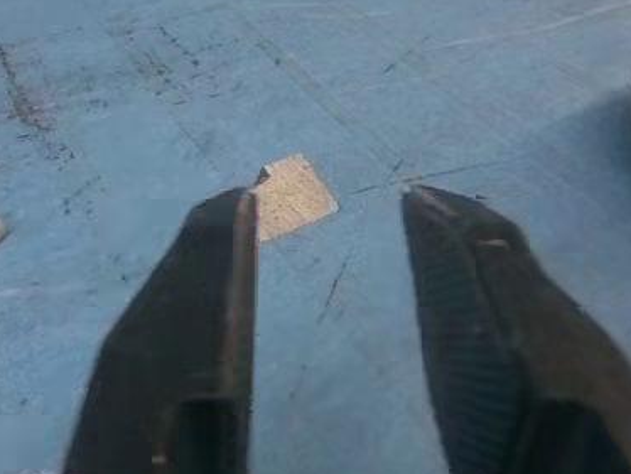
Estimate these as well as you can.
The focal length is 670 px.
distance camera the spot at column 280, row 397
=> Estimated at 13.3 centimeters.
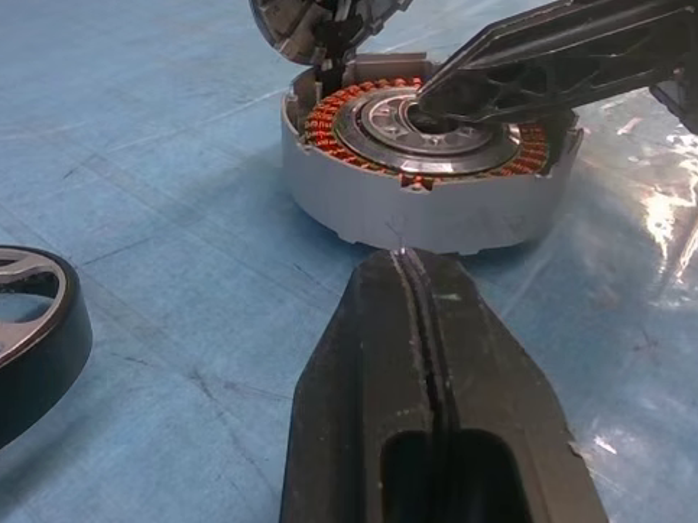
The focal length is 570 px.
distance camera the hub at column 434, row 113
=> Estimated at 17.7 centimeters.
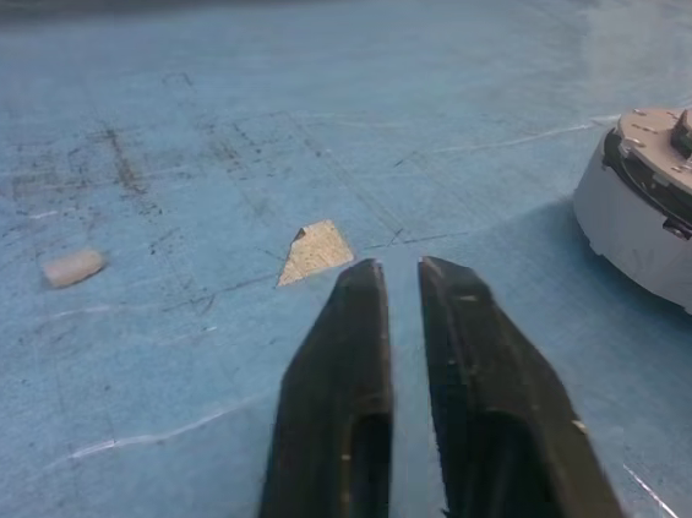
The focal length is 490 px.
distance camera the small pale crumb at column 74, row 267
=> Estimated at 15.8 centimeters.
